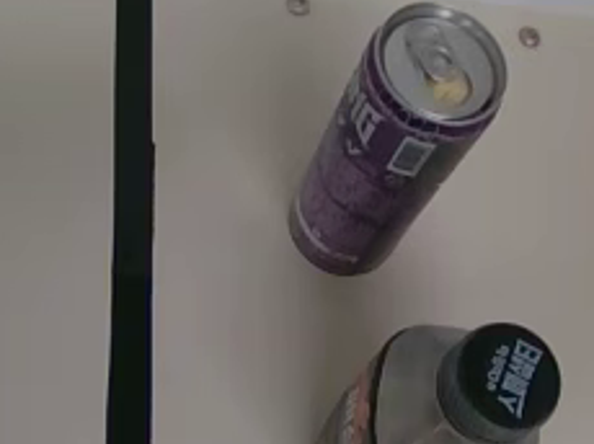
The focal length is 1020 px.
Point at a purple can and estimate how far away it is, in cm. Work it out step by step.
Position in the image: (430, 78)
Endpoints: (340, 105), (445, 175)
Size in pixels = sqrt((445 - 340)^2 + (175 - 105)^2) = 126 px
True size: about 5.1 cm
Distance = focal length * true size / size in pixels = 1020 * 5.1 / 126 = 41.3 cm
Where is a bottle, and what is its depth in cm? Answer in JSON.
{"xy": [430, 440], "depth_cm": 36.1}
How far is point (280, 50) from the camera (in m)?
0.55
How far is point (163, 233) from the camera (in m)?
0.50
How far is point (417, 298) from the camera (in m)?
0.53
